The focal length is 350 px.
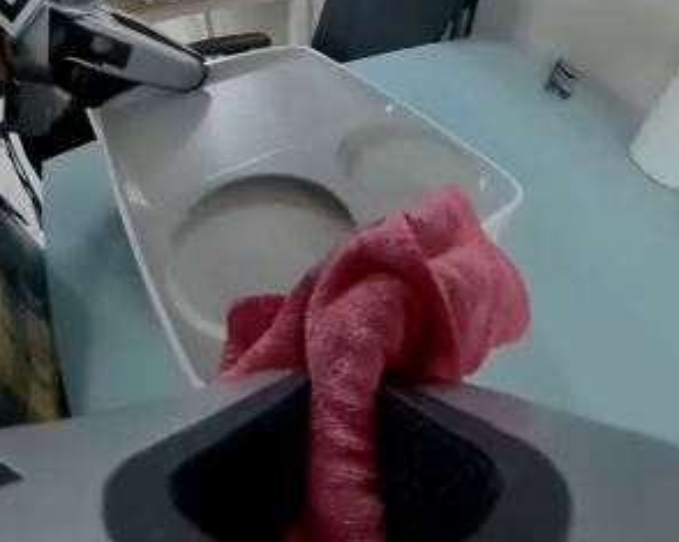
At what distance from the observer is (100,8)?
19.4cm

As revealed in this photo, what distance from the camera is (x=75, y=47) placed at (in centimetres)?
17.7

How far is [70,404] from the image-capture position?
0.618 ft

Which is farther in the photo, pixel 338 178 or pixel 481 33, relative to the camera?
pixel 481 33

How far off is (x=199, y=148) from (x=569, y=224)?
32.0cm

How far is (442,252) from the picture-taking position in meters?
0.111

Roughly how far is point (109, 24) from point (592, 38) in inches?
27.09

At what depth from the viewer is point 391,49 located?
2.011 ft

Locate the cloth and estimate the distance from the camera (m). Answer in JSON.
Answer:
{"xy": [384, 312], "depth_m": 0.101}

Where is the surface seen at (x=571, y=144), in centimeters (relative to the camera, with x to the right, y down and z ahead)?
(28.9, -14.7, 36.0)

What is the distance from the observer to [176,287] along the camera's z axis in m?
0.156

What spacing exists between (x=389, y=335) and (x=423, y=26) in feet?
2.102

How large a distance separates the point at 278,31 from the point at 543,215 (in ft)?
4.146

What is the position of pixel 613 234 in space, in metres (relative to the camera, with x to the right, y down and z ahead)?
(0.265, -0.026, 0.284)

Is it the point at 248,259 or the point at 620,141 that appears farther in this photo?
the point at 620,141

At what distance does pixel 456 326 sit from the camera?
104mm

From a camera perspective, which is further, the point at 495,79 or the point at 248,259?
the point at 495,79

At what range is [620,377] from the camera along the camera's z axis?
0.695ft
